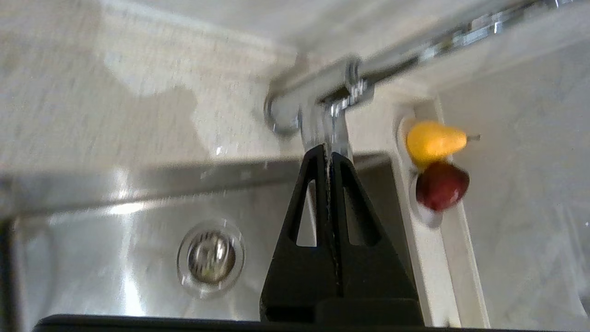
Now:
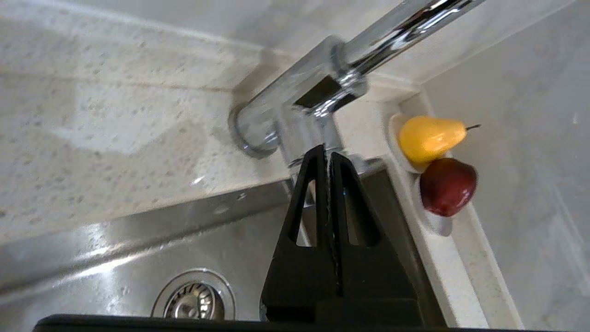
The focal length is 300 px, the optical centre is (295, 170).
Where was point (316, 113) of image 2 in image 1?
[330, 112]
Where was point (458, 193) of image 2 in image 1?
[449, 193]
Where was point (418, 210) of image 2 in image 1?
[412, 204]
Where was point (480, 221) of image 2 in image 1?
[468, 222]
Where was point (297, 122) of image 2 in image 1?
[315, 115]
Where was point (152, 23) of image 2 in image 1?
[221, 30]
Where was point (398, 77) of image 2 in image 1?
[415, 83]
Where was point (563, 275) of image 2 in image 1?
[529, 278]
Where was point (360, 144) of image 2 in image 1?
[370, 139]
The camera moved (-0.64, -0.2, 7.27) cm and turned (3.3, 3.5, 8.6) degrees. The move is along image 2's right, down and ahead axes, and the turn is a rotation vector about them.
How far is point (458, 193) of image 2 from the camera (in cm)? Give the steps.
Same point in image 1: (449, 193)
Lens distortion: small
With the camera's turn undone = (449, 193) rotated by (-3.3, -3.5, -8.6) degrees = (430, 188)
Shift in x = 430 - 458 = -28 px
Pixels from centre = 430 - 295 = 135 px
Depth = (focal length * move right - pixels from centre * move ahead) / shift = (300 * (-0.64) - 135 * 7.27) / (-28) = (-192 - 981.45) / (-28) = -1173.45 / (-28) = 41.9 cm
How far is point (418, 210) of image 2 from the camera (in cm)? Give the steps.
Same point in image 1: (412, 204)
Lens distortion: small
With the camera's turn undone = (412, 204) rotated by (-3.3, -3.5, -8.6) degrees = (397, 204)
Shift in x = 397 - 418 = -21 px
Pixels from centre = 397 - 295 = 102 px
Depth = (focal length * move right - pixels from centre * move ahead) / shift = (300 * (-0.64) - 102 * 7.27) / (-21) = (-192 - 741.54) / (-21) = -933.54 / (-21) = 44.5 cm
